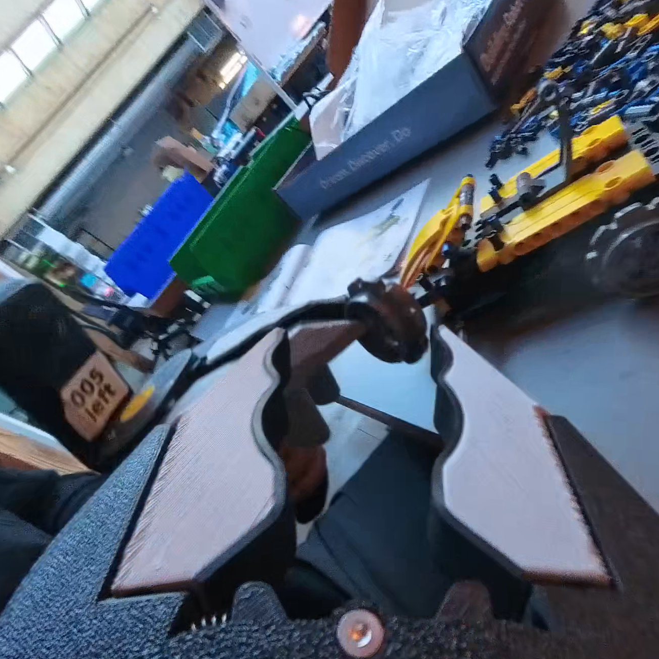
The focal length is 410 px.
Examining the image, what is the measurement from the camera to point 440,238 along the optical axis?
215 mm

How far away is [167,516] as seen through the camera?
0.070m

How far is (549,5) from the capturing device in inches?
17.23

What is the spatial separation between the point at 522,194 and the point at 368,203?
0.314 m

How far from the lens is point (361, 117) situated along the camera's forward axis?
51.2 centimetres

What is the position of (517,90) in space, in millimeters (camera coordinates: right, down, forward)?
(170, -210, 375)

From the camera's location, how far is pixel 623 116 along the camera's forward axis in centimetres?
23.8

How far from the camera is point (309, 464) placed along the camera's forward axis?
235mm

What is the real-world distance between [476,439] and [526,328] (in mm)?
133

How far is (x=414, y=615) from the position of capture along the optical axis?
23.2 cm

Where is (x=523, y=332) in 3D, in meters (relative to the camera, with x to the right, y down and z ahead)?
(0.097, 0.003, 0.194)

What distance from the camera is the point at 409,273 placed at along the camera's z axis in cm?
23.2

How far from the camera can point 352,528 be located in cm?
31.6

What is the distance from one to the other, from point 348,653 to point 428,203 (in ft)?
1.214

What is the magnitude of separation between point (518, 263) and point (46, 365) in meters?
0.231

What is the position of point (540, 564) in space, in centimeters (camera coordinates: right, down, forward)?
(3.3, 3.7, 5.8)
